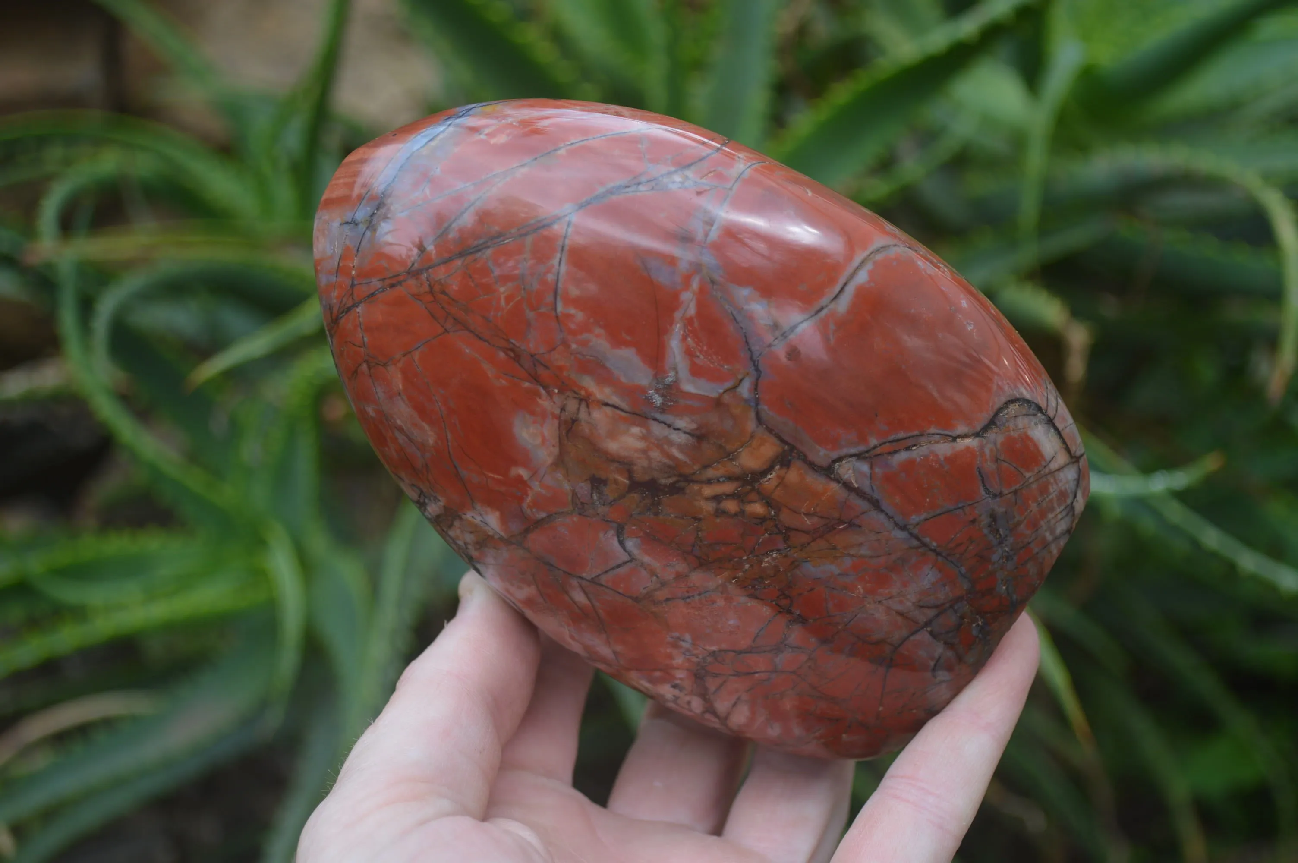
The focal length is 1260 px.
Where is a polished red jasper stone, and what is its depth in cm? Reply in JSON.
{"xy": [694, 411], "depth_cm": 22.6}
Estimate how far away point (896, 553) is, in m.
0.237
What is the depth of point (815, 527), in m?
0.234
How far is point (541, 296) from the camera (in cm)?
22.6
